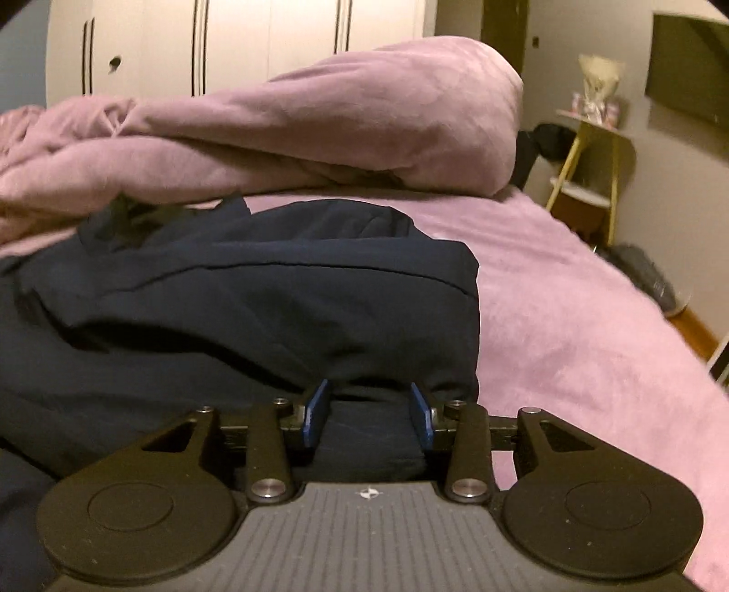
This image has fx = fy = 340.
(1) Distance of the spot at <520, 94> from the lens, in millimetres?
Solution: about 437 millimetres
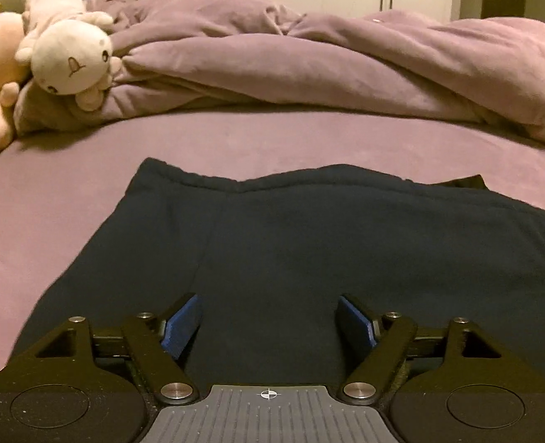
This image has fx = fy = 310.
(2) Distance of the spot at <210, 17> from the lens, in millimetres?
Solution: about 533 millimetres
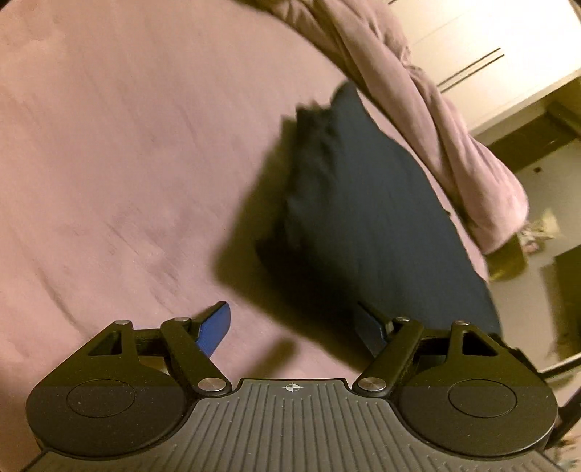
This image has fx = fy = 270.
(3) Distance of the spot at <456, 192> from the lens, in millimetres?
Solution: about 730 millimetres
